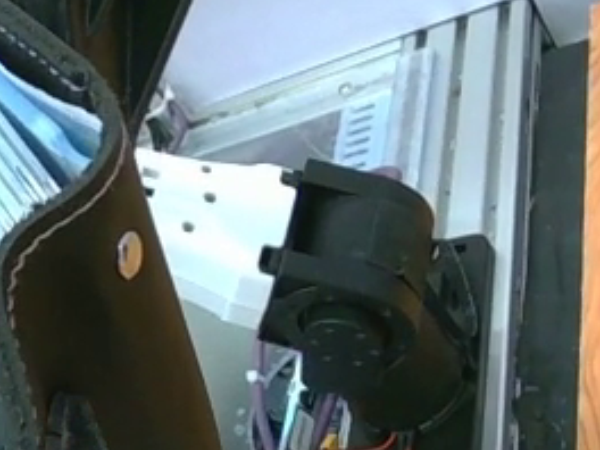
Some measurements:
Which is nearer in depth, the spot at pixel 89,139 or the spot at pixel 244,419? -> the spot at pixel 89,139
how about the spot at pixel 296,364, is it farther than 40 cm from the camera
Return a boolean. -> true
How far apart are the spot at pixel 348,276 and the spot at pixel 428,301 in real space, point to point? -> 9.0 cm
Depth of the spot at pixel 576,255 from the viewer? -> 57.7 cm
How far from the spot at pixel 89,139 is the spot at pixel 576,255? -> 47.2 cm
